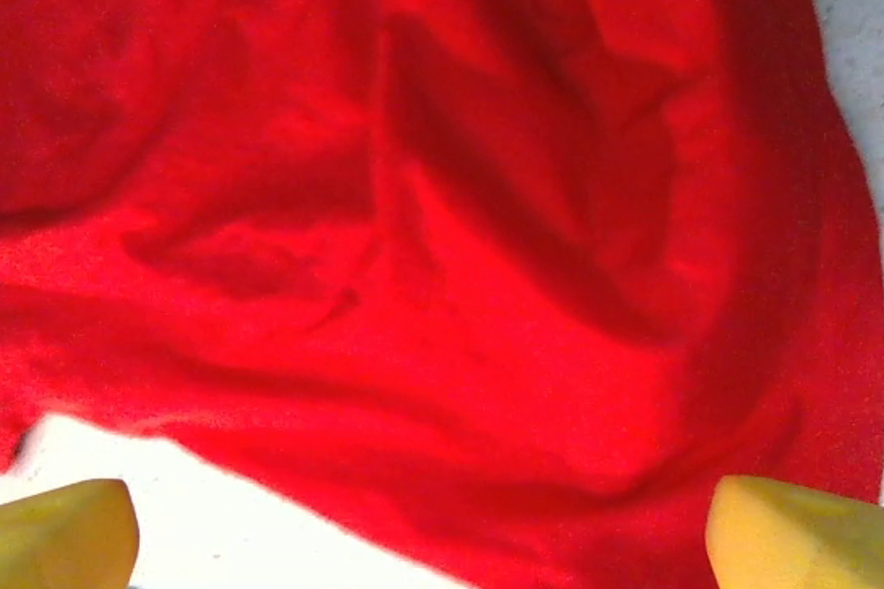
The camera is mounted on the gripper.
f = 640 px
Query: The gripper tips — how far from the red cloth at <378, 205>? Give it in centimetres.
Result: 15.7 cm.
